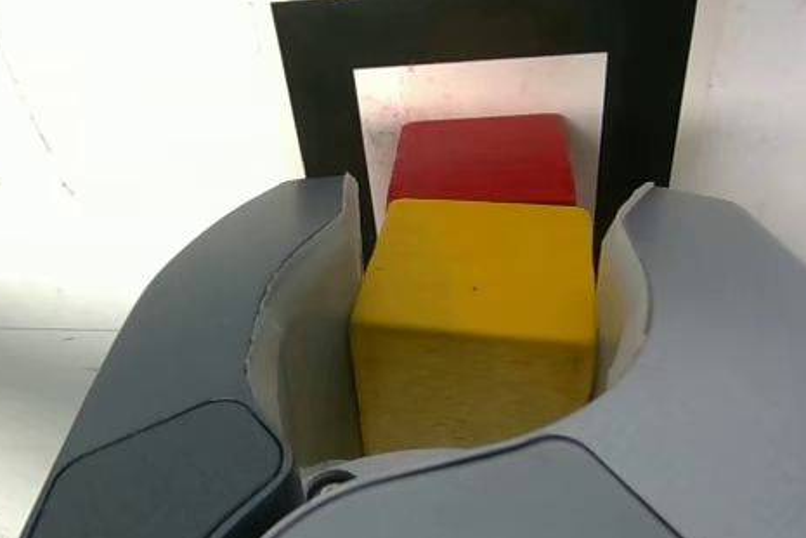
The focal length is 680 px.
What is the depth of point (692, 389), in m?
0.067
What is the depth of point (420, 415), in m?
0.119
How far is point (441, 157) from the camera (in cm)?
16.2
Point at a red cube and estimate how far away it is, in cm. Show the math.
Location: (482, 160)
Endpoints: (396, 156), (571, 160)
Apparent size = sqrt((571 - 396)^2 + (160 - 156)^2) = 175 px
Real size: about 4.1 cm
Distance from the camera = focal length * real size / apparent size = 680 * 4.1 / 175 = 15.9 cm
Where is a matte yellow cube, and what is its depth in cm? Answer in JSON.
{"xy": [479, 320], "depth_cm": 11.0}
